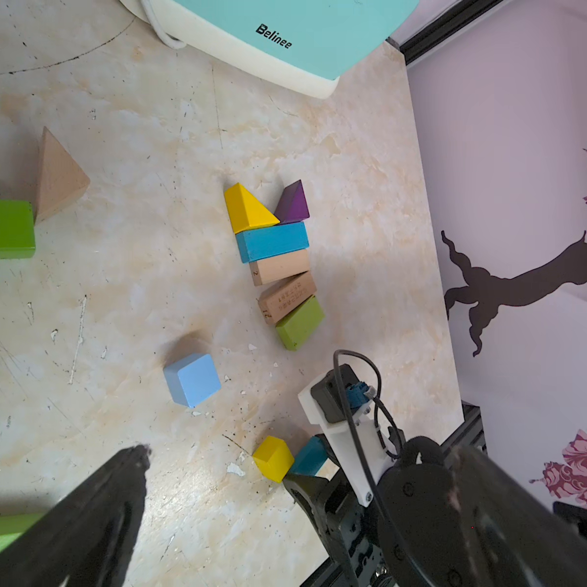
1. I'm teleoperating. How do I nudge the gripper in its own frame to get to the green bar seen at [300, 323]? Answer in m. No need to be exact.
0.01 metres to the right, 0.12 metres down and 0.24 metres forward
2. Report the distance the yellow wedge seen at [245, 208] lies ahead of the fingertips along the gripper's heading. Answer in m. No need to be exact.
0.25 metres
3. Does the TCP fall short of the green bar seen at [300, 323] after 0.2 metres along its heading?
yes
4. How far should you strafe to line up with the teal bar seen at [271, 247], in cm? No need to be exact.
2 centimetres to the left
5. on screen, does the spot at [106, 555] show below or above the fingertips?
below
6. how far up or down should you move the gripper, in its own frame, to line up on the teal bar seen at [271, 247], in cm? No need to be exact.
4 centimetres down
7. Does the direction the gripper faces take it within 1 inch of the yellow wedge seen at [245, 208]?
no
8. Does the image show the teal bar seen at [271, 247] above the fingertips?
yes
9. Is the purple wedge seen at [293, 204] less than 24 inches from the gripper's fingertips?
yes
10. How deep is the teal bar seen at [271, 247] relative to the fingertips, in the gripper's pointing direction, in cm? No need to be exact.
27 centimetres
